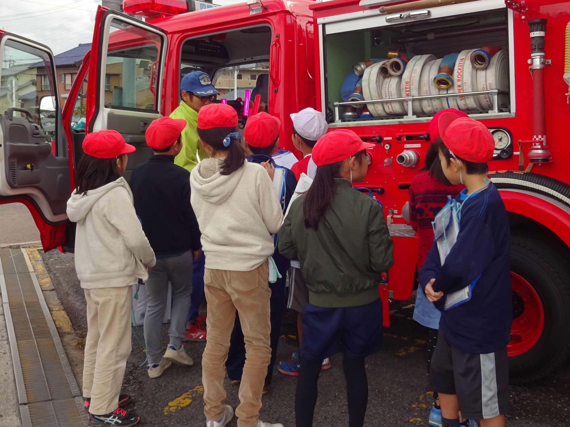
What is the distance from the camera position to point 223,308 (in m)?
3.07

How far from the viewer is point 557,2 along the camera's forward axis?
126 inches

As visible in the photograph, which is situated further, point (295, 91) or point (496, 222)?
point (295, 91)

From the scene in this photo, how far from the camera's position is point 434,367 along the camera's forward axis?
283 cm

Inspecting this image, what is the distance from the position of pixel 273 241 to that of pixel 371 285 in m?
0.66

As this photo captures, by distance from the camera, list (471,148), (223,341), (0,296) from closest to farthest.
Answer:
(471,148), (223,341), (0,296)

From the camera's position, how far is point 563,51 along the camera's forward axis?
3.20m

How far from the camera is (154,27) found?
4.86 metres

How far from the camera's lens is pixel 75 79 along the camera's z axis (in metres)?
5.07

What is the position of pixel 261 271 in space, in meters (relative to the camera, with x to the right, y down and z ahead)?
(-0.11, 0.28, 3.03)

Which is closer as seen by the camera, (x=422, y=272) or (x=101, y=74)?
(x=422, y=272)

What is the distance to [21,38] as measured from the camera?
15.5ft

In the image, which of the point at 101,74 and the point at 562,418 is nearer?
the point at 562,418

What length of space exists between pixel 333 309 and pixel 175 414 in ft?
4.42

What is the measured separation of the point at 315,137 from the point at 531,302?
5.17ft

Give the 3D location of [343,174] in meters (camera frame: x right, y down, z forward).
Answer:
(0.26, -0.18, 2.75)

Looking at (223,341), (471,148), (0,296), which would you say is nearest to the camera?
(471,148)

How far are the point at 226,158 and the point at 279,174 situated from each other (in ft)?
1.46

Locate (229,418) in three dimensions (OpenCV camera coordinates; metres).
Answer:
(-0.29, 1.08, 3.33)

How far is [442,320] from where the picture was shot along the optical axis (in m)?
2.73

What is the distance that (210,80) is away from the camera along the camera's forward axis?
519 centimetres

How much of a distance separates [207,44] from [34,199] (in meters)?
2.11

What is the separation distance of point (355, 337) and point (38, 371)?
7.93 ft
